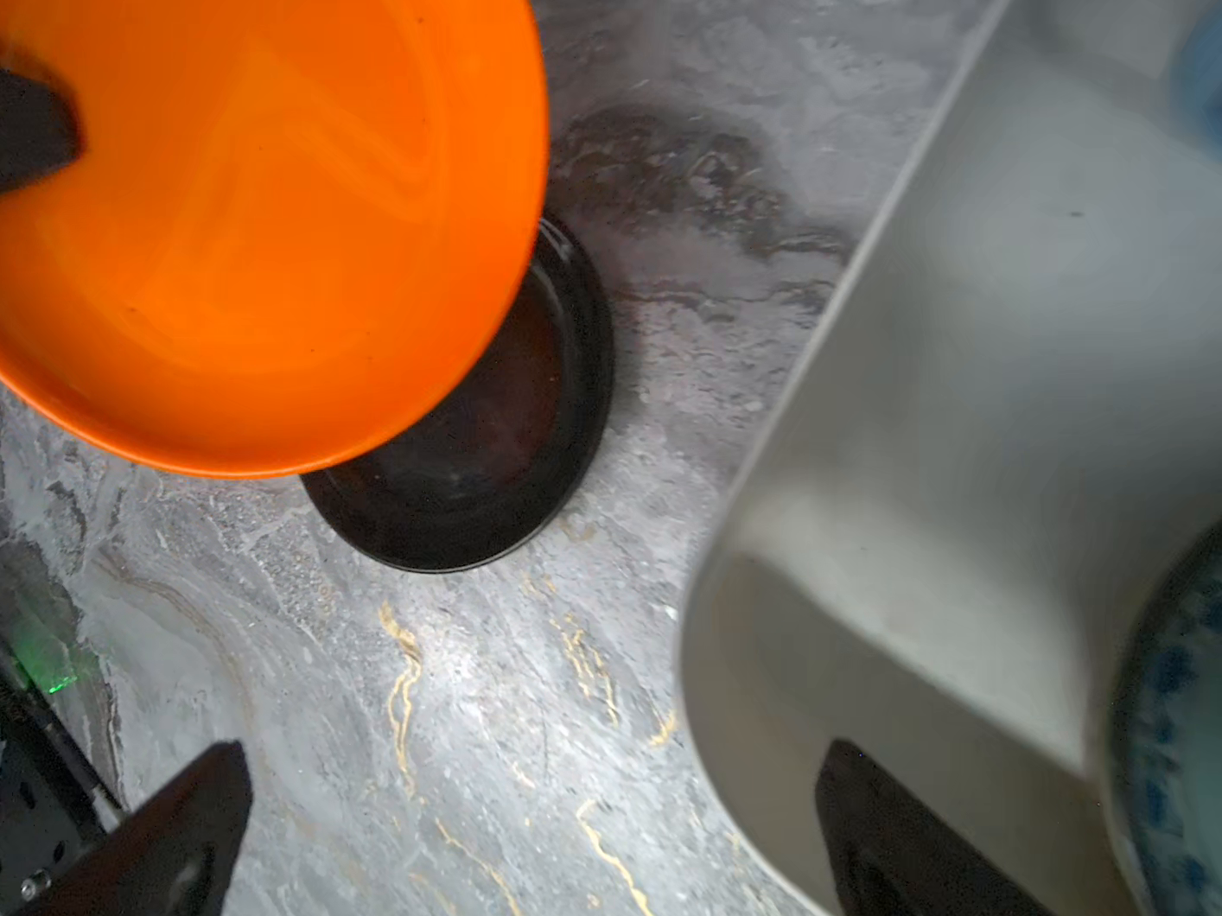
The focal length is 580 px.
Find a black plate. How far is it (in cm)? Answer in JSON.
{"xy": [465, 486], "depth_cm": 24.4}
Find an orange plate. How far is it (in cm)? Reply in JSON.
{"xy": [245, 289], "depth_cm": 16.1}
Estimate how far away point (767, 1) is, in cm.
22.2
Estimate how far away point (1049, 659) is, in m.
0.171
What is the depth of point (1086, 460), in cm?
17.3
